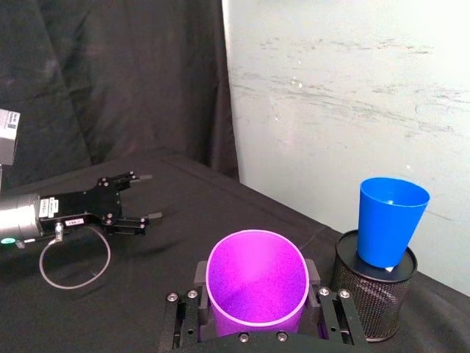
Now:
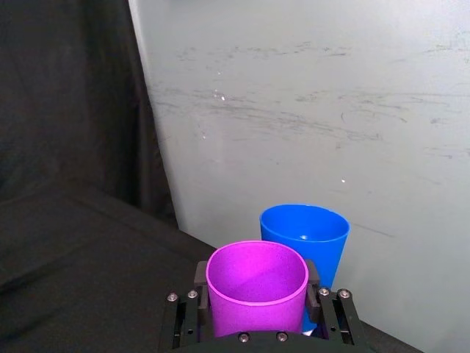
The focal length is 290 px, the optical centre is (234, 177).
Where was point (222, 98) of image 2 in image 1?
[300, 85]
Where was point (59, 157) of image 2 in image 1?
[154, 127]
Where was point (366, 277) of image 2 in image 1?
[419, 255]
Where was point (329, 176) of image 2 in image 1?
[395, 162]
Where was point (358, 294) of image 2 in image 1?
hidden
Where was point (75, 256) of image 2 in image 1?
[183, 204]
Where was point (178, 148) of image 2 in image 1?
[249, 127]
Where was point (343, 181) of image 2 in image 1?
[408, 166]
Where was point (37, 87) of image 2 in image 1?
[145, 67]
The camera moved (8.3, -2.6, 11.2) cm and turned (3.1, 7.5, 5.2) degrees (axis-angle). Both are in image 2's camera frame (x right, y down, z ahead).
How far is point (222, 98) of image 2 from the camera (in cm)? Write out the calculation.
In image 1: (300, 85)
Lens distortion: small
Without the rotation = (300, 85) rotated by (-3.1, -7.5, -5.2) degrees = (253, 100)
Parallax in x = 253 - 222 = 31 px
Pixels from centre = 253 - 234 = 19 px
Depth = (focal length · move right - pixels from centre · move ahead) / parallax = (290 · 8.3 - 19 · 11.2) / 31 = (2407 - 212.8) / 31 = 2194.2 / 31 = 70.8 cm
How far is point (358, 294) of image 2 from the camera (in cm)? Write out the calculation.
In image 1: hidden, so can't triangulate
Depth by eye ≈ 65.7 cm
